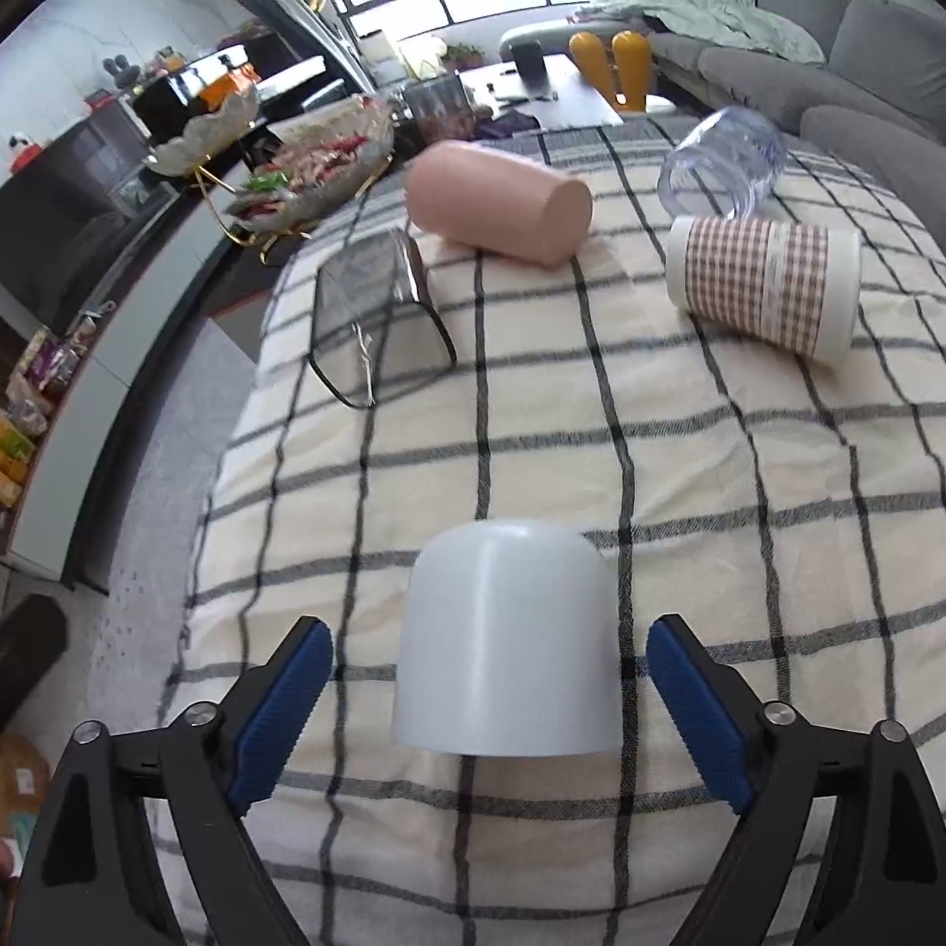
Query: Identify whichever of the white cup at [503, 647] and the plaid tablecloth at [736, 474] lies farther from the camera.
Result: The more distant is the plaid tablecloth.
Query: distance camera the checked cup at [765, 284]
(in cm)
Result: Approximately 15.0 cm.
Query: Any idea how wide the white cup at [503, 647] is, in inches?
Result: 2.5 in
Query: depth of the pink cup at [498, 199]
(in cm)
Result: That's 21.4 cm.
